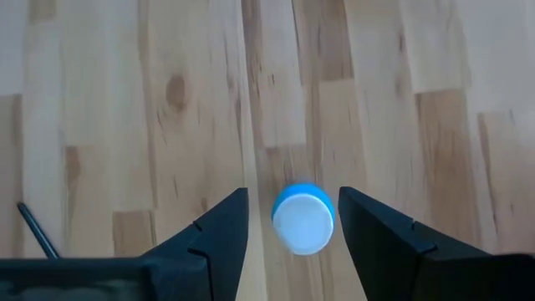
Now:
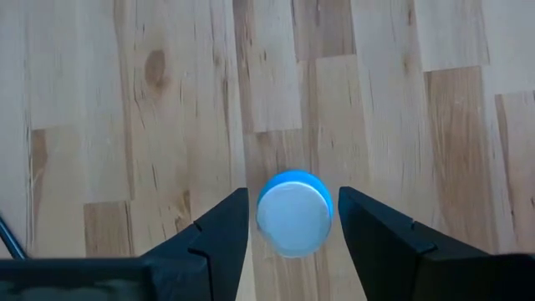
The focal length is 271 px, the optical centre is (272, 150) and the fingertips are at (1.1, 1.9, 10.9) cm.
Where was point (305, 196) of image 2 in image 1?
[312, 205]
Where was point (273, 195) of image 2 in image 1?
[284, 205]
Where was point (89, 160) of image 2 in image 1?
[116, 174]
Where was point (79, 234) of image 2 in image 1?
[109, 240]
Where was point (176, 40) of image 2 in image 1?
[194, 66]
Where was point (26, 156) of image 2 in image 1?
[61, 170]
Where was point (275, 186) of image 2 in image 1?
[285, 198]
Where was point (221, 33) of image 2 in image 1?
[234, 60]
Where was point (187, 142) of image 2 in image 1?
[204, 157]
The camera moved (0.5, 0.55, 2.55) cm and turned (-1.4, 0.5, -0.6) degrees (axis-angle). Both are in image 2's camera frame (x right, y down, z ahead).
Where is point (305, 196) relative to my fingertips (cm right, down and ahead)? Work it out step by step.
Same point in image 1: (312, 205)
Lens distortion: small
With the camera's turn undone = (312, 205) rotated by (1.4, -0.5, 0.6) degrees = (309, 198)
Shift in x = 309 - 305 = 4 px, too small to triangulate
Estimated depth ≈ 9.4 cm
Right of the camera = (x - centre x) * depth / focal length = (305 - 272) * 9.4 / 271 = 1.1 cm
Down from the camera = (y - centre y) * depth / focal length = (196 - 150) * 9.4 / 271 = 1.6 cm
From the fingertips = (right, down, depth) - fingertips = (1.1, 1.6, 9.4) - (1.1, 1.9, 10.9) = (0.0, -0.3, -1.5) cm
If I closed now, would that point be between the fingertips? yes
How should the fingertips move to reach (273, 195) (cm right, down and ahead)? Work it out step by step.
Same point in image 1: (284, 205)
Lens distortion: small
With the camera's turn undone = (284, 205) rotated by (1.4, -0.5, 0.6) degrees = (281, 198)
Shift in x = 281 - 273 = 8 px, too small to triangulate
Estimated depth ≈ 9.6 cm
Right of the camera = (x - centre x) * depth / focal length = (273 - 272) * 9.6 / 271 = 0.0 cm
Down from the camera = (y - centre y) * depth / focal length = (195 - 150) * 9.6 / 271 = 1.6 cm
From the fingertips = (right, down, depth) - fingertips = (0.0, 1.6, 9.6) - (1.1, 1.9, 10.9) = (-1.1, -0.3, -1.3) cm
If I closed now, would that point be between the fingertips? yes
